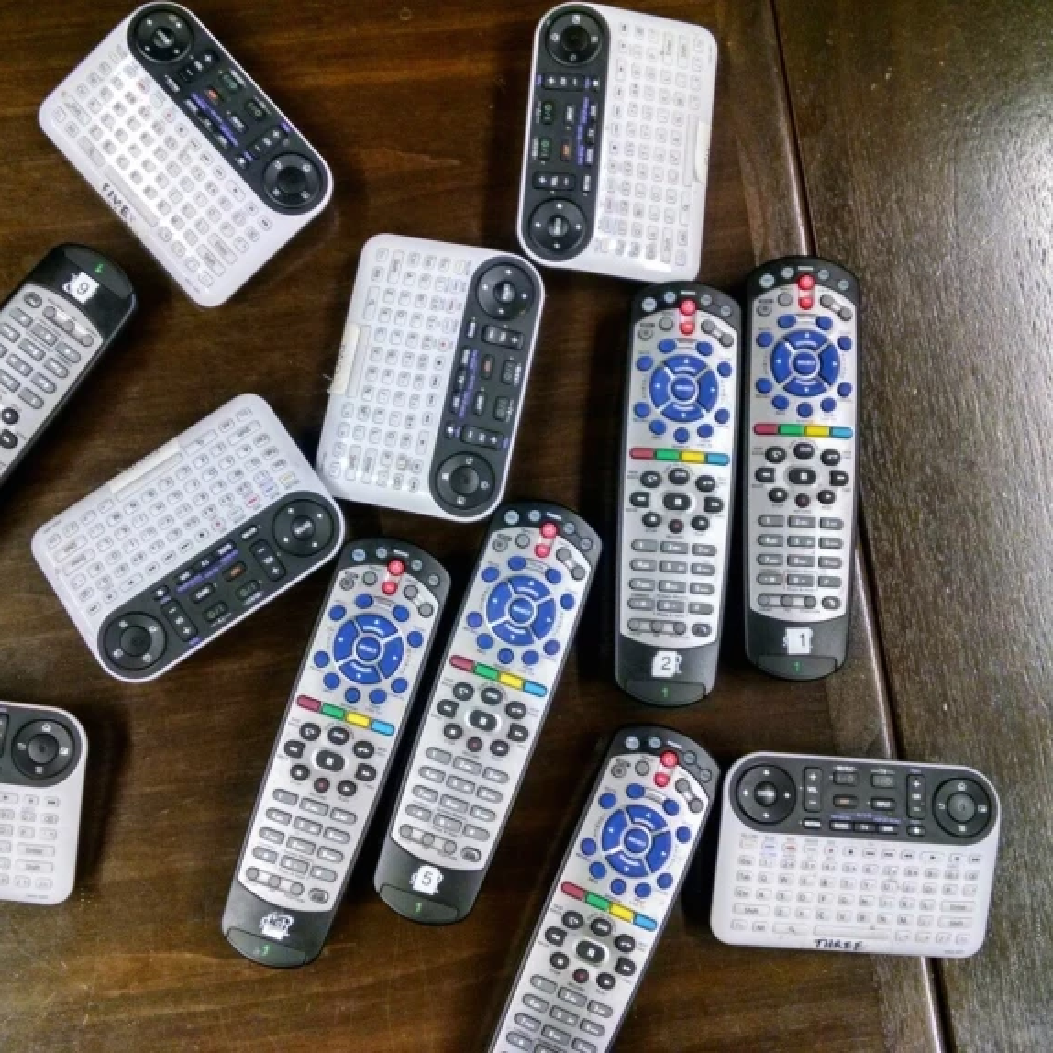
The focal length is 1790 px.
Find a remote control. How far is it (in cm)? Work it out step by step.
Location: (334, 751)
Edge pixels: (261, 964), (404, 542)
Size in the image = sqrt((404 - 261)**2 + (964 - 542)**2) = 446 px
True size ~ 21.1 cm
Depth = focal length * true size / size in the image = 1790 * 21.1 / 446 = 84.7 cm
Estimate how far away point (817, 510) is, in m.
0.85
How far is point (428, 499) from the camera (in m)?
0.86
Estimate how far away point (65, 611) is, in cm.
87.0
